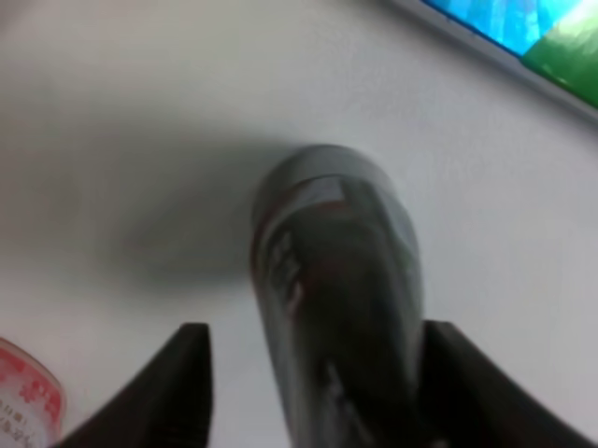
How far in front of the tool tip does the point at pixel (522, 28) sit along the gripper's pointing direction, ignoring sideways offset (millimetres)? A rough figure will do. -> 27
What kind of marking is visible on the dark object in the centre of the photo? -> Shiny reflections
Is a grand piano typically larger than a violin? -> Yes, a grand piano is much larger than a violin.
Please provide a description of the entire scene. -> A dark, glossy object with a rounded end extends up from the bottom of the view over a pale surface, with dark gripper fingers on either side of it. A red and white item is partly visible at the lower left, and a blue and green item with a grey edge is partly visible at the upper right. The image is rather blurry.
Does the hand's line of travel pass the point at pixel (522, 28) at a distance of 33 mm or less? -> no
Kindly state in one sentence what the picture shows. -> The picture shows a blurry view of a dark, shiny, round-ended object between gripper fingers above a pale surface, with parts of two colourful items at the edges.
